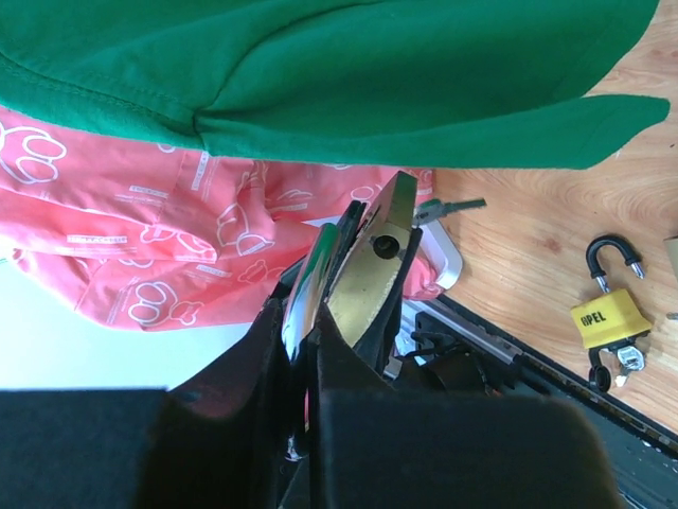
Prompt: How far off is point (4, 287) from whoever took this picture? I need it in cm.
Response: About 51.9 cm.

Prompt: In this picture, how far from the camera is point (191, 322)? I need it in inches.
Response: About 15.8 in.

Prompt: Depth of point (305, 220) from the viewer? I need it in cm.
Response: About 44.1 cm.

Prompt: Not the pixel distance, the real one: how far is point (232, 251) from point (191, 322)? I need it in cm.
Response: About 7.7 cm.

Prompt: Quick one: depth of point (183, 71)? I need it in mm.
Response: About 142 mm.

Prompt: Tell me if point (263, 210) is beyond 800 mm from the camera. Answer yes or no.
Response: No.

